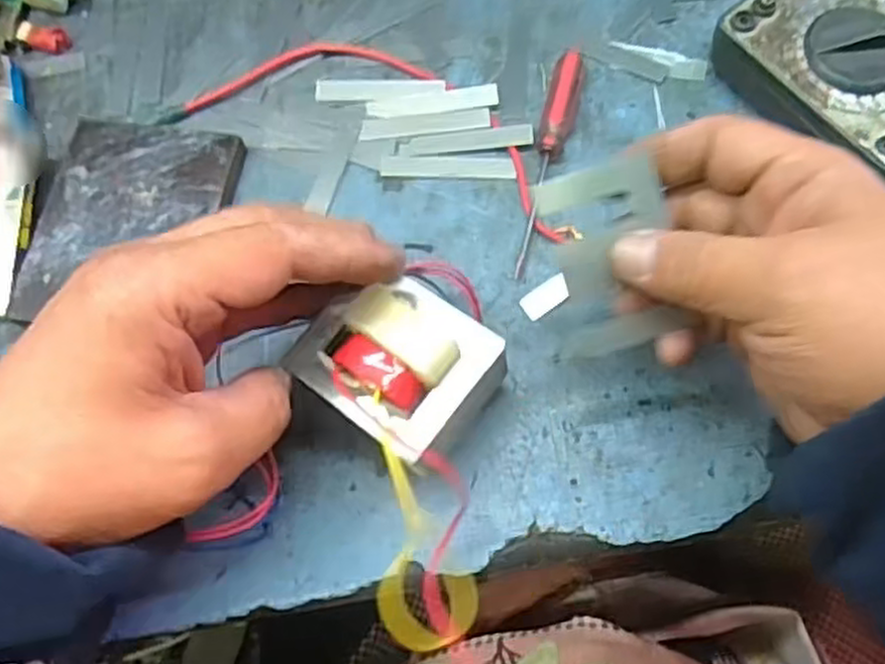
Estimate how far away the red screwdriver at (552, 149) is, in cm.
36.9
